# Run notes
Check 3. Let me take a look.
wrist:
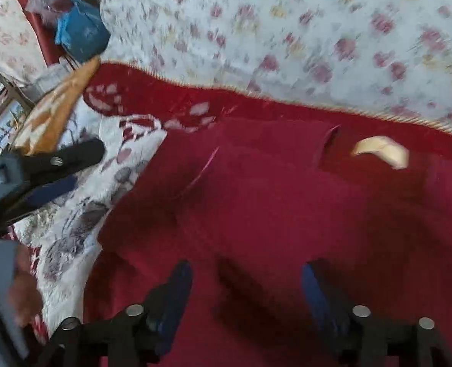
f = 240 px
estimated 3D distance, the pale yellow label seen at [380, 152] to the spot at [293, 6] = 0.22 m
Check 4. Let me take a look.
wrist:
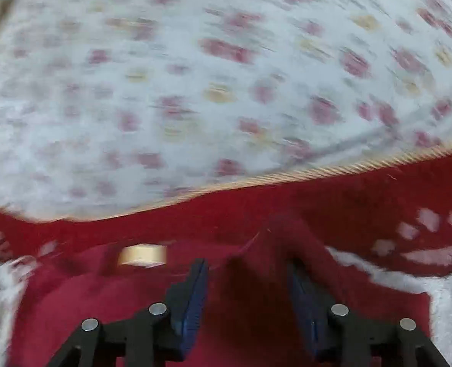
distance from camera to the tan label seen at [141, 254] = 0.22 m
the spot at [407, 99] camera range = 0.17 m
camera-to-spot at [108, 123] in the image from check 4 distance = 0.27 m
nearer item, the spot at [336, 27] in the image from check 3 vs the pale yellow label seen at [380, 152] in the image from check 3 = the pale yellow label seen at [380, 152] in the image from check 3
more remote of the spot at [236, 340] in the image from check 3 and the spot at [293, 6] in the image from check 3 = the spot at [293, 6] in the image from check 3
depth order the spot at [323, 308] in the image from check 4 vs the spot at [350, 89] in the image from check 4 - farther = the spot at [350, 89] in the image from check 4
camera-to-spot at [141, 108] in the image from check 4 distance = 0.25 m
